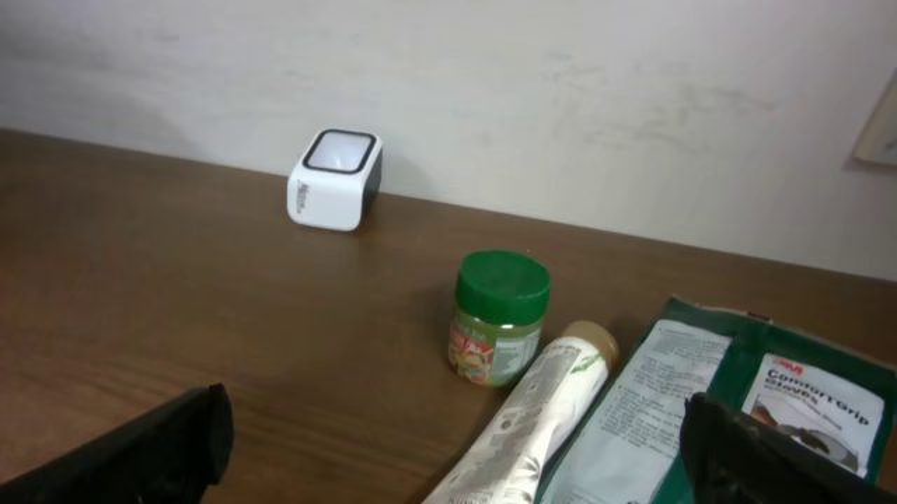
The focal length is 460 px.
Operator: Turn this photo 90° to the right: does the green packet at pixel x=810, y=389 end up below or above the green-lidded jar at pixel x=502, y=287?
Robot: below
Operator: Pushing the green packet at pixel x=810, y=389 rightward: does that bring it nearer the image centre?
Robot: no
